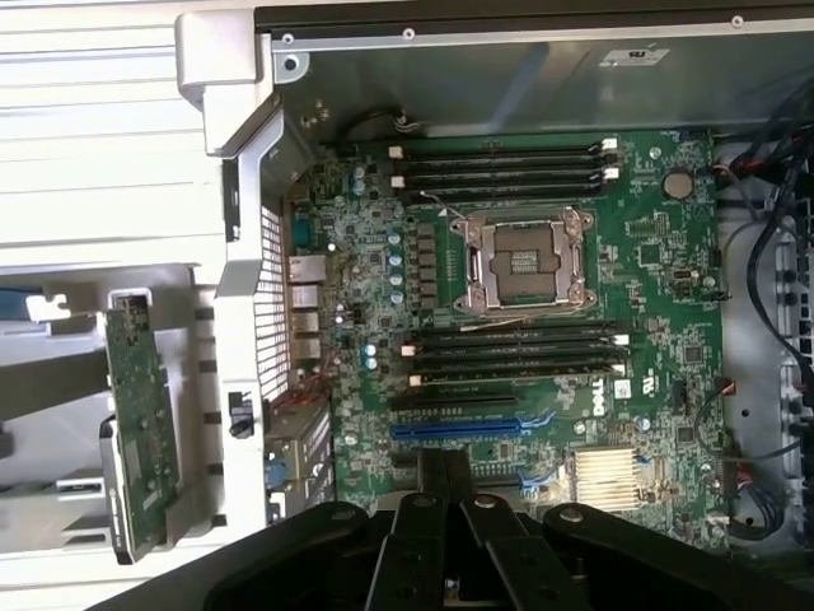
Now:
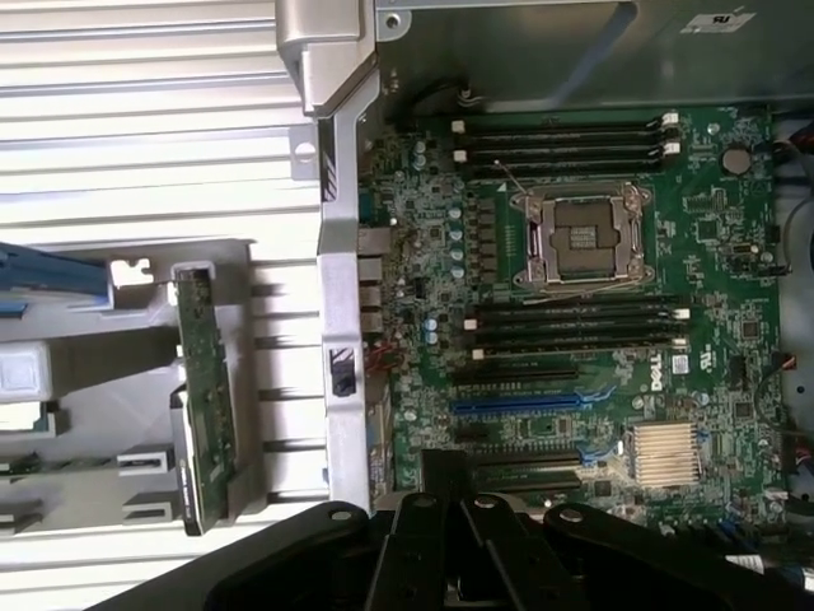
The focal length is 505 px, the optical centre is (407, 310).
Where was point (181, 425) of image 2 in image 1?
[110, 455]
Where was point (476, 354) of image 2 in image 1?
[413, 381]
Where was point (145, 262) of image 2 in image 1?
[62, 297]
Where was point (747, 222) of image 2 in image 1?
[689, 246]
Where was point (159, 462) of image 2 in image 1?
[99, 487]
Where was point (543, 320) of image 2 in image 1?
[484, 345]
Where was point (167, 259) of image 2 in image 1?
[106, 284]
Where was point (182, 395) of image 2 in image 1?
[113, 424]
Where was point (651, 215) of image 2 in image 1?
[593, 240]
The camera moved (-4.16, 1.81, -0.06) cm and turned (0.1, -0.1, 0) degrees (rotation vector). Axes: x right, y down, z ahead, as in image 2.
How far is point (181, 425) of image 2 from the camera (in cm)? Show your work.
In image 1: (110, 455)
Lens distortion: small
With the camera's turn undone = (110, 455) rotated by (-0.1, 0.1, 0) degrees = (111, 456)
Shift in x = 111 − 181 = -70 px
Pixels from centre = 111 − 407 = -296 px
Depth = (focal length × move right − pixels from centre × move ahead) ÷ shift = (505 × (-4.16) − (-296) × (-0.06)) ÷ (-70) = (-2100.8 − 17.76) ÷ (-70) = -2118.56 ÷ (-70) = 30.3 cm
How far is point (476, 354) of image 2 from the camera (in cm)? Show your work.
In image 1: (413, 381)
Lens distortion: small
With the camera's turn undone = (413, 381) rotated by (-0.1, 0.1, 0) degrees = (414, 382)
Shift in x = 414 − 476 = -62 px
Pixels from centre = 414 − 407 = 7 px
Depth = (focal length × move right − pixels from centre × move ahead) ÷ shift = (505 × (-4.16) − 7 × (-0.06)) ÷ (-62) = (-2100.8 − (-0.42)) ÷ (-62) = -2100.38 ÷ (-62) = 33.9 cm
